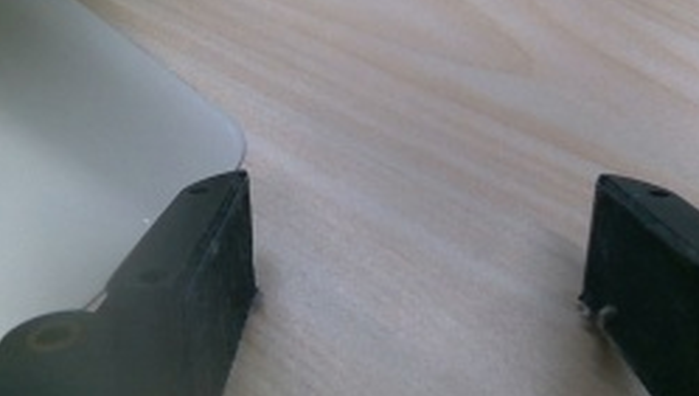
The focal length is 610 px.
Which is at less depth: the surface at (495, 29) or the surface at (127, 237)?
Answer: The surface at (127, 237).
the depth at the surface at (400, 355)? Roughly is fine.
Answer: 10 cm.
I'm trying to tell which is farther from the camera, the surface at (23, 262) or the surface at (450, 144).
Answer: The surface at (450, 144).
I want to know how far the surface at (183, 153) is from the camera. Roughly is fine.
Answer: 12 cm.
